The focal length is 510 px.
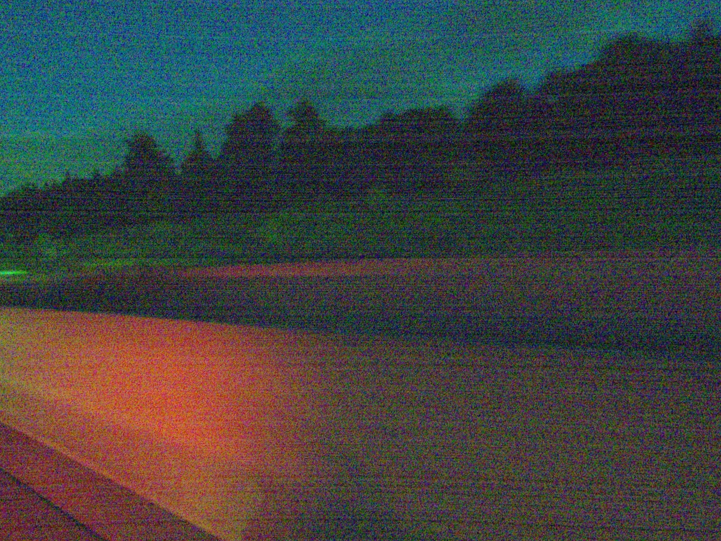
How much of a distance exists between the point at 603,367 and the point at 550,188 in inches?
1219

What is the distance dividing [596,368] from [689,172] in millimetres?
29460

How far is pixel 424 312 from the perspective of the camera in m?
3.66

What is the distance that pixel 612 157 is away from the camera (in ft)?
155

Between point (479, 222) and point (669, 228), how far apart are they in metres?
9.66

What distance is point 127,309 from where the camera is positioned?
6.27 meters

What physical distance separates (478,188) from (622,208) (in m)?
11.2

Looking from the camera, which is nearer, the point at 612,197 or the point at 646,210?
the point at 646,210

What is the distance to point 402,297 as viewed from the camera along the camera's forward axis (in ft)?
14.0

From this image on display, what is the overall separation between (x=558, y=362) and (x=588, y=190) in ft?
97.7

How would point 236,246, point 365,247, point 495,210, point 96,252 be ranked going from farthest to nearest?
point 96,252 → point 236,246 → point 365,247 → point 495,210

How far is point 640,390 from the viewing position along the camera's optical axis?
1858 millimetres

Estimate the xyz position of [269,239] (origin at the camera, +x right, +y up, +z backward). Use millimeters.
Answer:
(-7145, 2306, -39118)

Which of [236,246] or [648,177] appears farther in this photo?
[236,246]

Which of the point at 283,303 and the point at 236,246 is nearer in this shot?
the point at 283,303

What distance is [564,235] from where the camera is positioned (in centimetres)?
2550

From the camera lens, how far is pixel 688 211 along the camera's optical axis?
77.5 ft

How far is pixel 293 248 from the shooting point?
37.5m

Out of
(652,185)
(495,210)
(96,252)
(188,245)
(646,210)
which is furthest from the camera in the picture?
(96,252)

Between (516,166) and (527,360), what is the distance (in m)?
63.5

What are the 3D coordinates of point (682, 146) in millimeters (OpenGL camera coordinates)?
(28378, 10667, -47851)

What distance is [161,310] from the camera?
6.04 meters

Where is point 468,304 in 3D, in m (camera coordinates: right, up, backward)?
(0.77, -0.24, -3.76)
